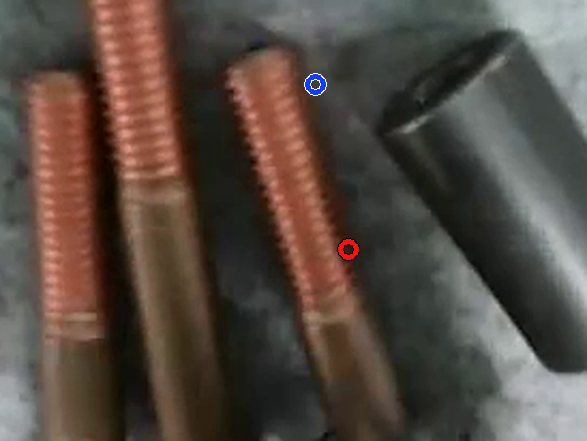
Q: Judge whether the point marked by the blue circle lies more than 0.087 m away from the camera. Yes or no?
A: Yes
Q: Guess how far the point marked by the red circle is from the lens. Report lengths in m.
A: Around 0.113 m.
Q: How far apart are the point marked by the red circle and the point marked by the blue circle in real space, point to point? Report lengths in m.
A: They're about 0.019 m apart.
